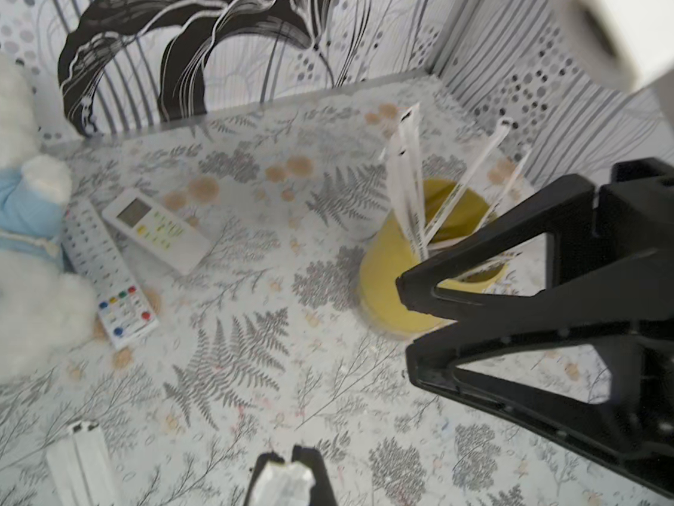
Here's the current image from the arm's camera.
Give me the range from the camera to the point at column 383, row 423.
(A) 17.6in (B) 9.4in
(A) 17.6in
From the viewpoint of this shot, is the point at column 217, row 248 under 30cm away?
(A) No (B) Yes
(A) No
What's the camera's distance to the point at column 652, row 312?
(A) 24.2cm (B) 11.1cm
(B) 11.1cm
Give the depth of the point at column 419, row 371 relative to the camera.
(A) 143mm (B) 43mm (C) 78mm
(A) 143mm
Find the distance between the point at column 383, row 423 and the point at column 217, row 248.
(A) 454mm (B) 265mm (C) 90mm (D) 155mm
(B) 265mm
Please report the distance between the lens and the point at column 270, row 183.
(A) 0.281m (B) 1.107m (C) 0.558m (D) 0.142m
(C) 0.558m
